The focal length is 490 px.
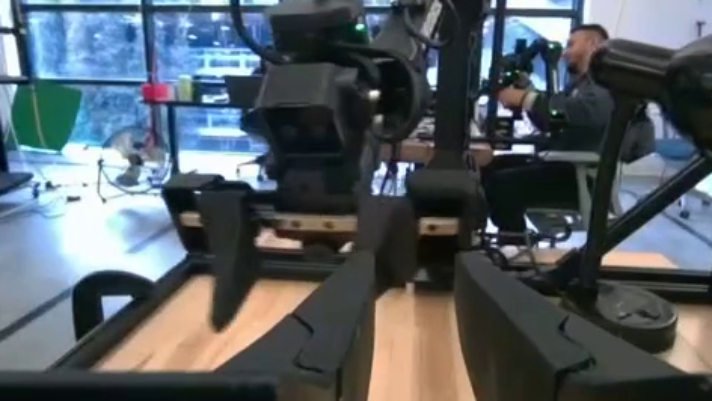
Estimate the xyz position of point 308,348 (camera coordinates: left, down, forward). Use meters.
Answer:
(0.006, 0.019, 0.064)

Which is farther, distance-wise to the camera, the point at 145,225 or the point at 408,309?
the point at 145,225

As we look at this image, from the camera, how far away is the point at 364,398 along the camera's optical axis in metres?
0.087

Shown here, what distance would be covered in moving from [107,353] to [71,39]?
4974 mm

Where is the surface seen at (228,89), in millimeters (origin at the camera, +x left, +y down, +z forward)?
(971, -849, 3752)

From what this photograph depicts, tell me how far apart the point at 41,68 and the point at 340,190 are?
5.358m

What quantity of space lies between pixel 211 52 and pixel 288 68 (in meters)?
4.547

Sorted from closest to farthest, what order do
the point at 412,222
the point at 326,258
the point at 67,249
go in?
1. the point at 412,222
2. the point at 326,258
3. the point at 67,249

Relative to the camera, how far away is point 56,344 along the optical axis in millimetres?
2006

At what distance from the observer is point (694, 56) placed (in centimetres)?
45.1

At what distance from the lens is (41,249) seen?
2934 mm

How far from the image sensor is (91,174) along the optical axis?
4.134 m

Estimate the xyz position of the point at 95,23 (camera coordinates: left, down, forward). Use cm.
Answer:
(239.2, -163.3, 451.7)

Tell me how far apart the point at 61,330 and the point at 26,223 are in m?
1.644

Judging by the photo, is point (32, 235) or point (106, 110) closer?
point (32, 235)

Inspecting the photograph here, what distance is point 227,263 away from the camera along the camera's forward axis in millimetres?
260

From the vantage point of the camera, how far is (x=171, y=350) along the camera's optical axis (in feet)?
1.705

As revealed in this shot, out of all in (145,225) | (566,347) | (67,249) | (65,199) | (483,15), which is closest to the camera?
(566,347)

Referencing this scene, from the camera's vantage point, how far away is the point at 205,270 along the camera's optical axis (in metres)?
0.708

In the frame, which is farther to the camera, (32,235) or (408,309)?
(32,235)

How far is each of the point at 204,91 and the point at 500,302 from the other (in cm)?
412.0

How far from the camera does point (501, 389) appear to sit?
0.078 meters

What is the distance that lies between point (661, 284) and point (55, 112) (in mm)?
4872
